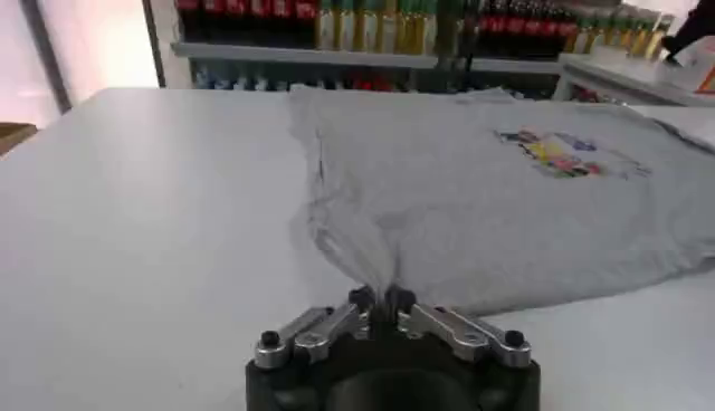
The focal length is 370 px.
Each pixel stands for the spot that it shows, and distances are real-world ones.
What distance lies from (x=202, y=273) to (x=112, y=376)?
6.7 cm

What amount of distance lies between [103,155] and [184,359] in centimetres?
22.7

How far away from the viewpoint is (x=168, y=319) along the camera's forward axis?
0.605 ft

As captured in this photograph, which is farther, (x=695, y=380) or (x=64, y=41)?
(x=64, y=41)

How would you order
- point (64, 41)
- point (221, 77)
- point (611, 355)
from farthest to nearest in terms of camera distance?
point (64, 41), point (221, 77), point (611, 355)

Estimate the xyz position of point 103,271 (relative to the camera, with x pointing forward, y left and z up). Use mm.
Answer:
(204, 143, -34)

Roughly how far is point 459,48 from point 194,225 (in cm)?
121.8

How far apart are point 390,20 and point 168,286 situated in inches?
48.70

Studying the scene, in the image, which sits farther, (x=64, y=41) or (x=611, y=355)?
(x=64, y=41)

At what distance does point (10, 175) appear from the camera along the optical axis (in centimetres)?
27.1

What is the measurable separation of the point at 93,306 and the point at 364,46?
121.2 centimetres

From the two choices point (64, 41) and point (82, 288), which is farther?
point (64, 41)

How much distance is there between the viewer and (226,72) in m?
1.219

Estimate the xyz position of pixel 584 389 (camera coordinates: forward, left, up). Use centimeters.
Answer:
(17.7, -11.0, -8.7)

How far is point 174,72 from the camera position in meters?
1.220

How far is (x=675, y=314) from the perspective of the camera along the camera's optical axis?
22.0cm

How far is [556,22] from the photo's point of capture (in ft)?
4.174

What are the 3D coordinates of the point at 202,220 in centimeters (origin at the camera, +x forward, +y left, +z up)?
(25.1, 10.6, -0.7)

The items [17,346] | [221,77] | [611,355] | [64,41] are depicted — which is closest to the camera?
[17,346]

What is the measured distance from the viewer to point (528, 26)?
1264mm

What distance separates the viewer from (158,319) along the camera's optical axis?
0.184 meters

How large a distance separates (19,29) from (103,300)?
6.734ft

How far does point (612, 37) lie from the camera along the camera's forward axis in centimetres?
126.2
